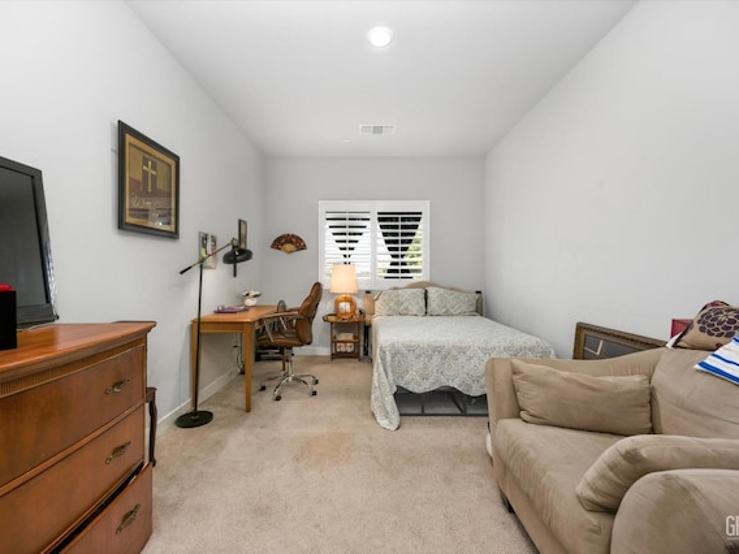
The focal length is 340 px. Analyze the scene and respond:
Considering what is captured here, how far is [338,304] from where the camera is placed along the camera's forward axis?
15.7 feet

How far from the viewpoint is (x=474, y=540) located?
154 cm

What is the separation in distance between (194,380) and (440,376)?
2.05 metres

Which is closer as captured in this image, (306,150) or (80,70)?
(80,70)

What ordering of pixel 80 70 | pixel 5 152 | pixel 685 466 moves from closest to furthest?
1. pixel 685 466
2. pixel 5 152
3. pixel 80 70

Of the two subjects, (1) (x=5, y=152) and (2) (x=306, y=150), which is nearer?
(1) (x=5, y=152)

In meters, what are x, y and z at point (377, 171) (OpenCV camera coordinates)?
(0.12, -1.58, 5.06)

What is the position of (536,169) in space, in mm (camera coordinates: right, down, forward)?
(1705, -1099, 3515)

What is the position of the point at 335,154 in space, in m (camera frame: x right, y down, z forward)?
(-0.51, -1.79, 4.91)

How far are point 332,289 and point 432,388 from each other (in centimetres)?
221

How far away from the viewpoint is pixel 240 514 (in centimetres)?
167

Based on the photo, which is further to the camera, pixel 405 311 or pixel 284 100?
pixel 405 311

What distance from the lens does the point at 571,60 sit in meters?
2.79

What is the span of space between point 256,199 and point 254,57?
2185 mm

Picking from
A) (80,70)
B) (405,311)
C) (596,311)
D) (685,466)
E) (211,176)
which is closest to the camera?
(685,466)

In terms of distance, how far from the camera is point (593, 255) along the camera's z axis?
265 cm

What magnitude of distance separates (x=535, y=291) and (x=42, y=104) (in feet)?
13.0

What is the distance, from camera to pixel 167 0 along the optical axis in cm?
210

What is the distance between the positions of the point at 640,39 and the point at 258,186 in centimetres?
415

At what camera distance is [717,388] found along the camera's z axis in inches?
49.6

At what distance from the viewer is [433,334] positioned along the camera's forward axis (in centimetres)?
310

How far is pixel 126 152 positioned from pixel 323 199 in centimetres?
309

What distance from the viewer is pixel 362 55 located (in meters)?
2.66
